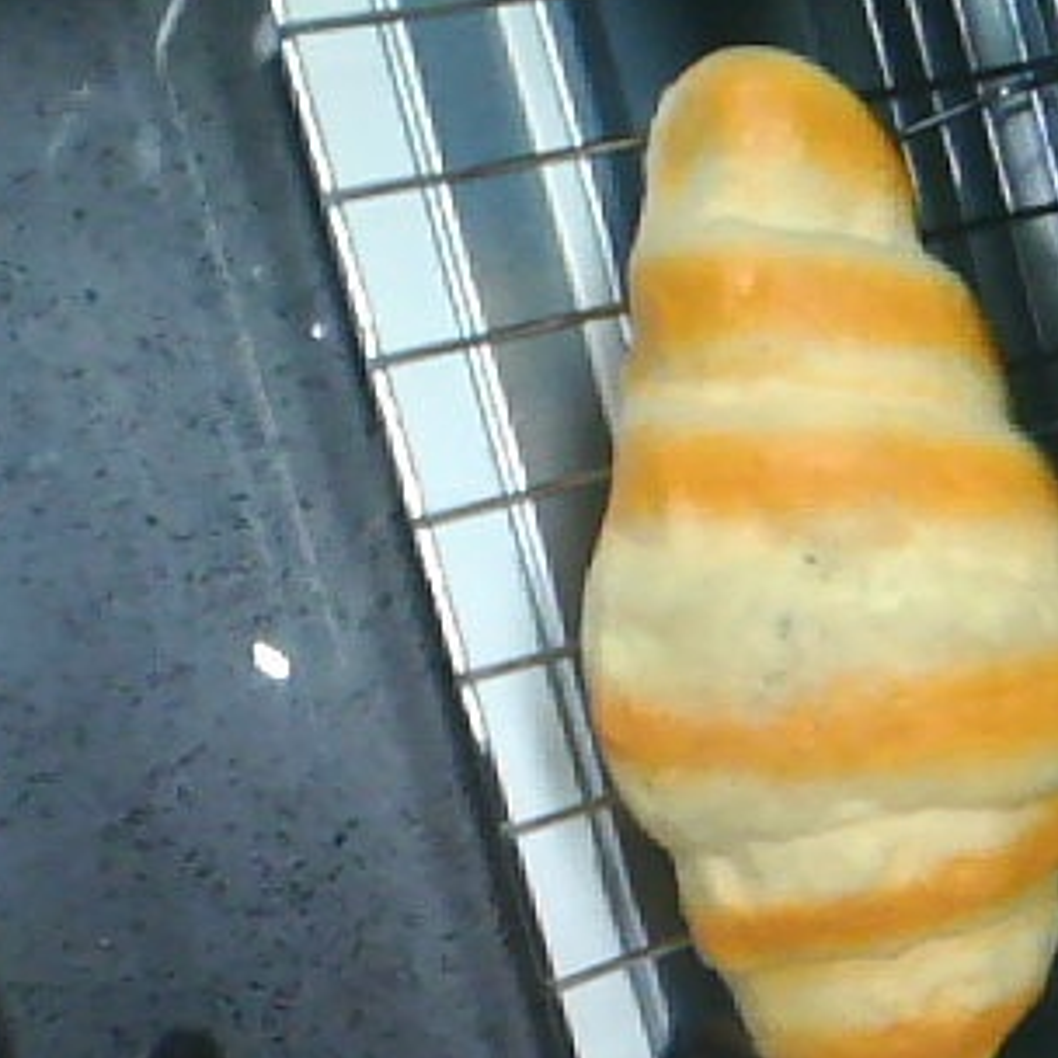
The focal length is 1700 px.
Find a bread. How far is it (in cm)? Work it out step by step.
Pixel: (864, 659)
Edge pixels: (641, 227), (1025, 1015)
Size in the image = sqrt((1025 - 641)^2 + (1015 - 227)^2) = 877 px
Actual size: about 11.8 cm
Distance from the camera = focal length * actual size / size in the image = 1700 * 11.8 / 877 = 22.9 cm
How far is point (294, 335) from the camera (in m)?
0.305
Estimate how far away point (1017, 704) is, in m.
0.212
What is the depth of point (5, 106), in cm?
28.6
